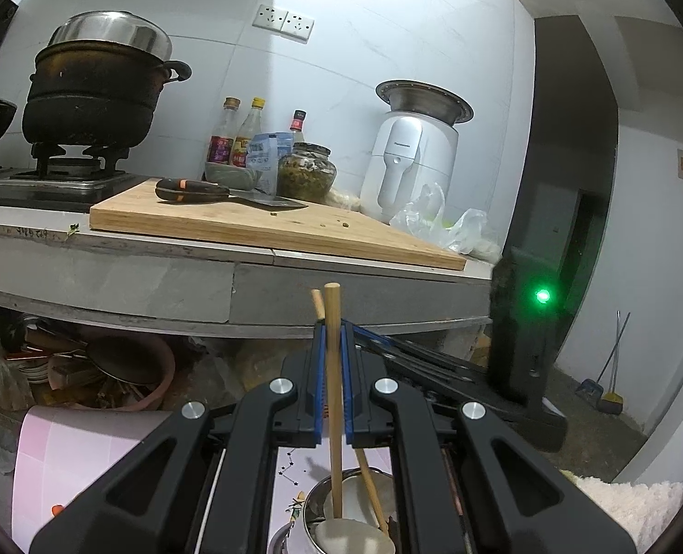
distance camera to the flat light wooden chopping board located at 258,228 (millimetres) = 229
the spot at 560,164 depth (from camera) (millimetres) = 3347
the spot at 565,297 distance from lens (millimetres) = 3608
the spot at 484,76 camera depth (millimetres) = 907
